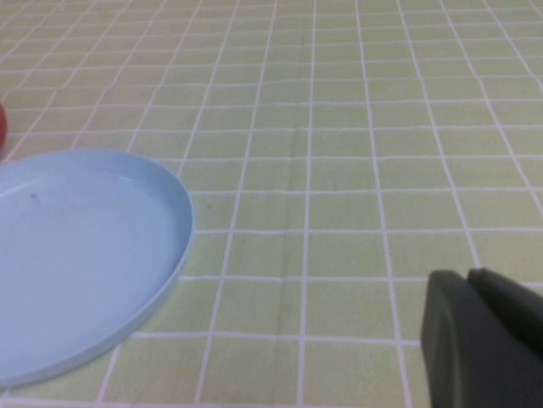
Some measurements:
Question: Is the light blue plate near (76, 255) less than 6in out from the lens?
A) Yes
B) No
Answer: B) No

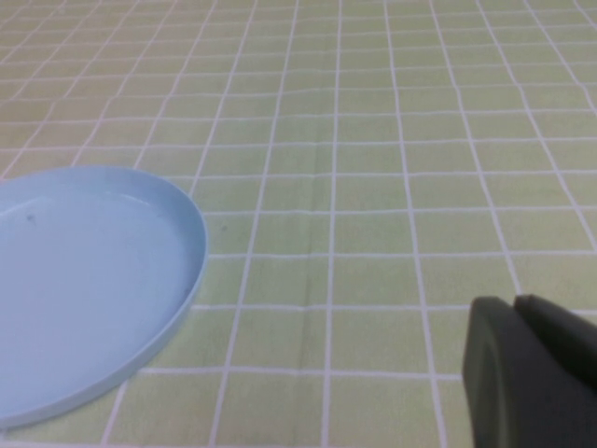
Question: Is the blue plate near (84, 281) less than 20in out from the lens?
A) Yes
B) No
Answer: A) Yes

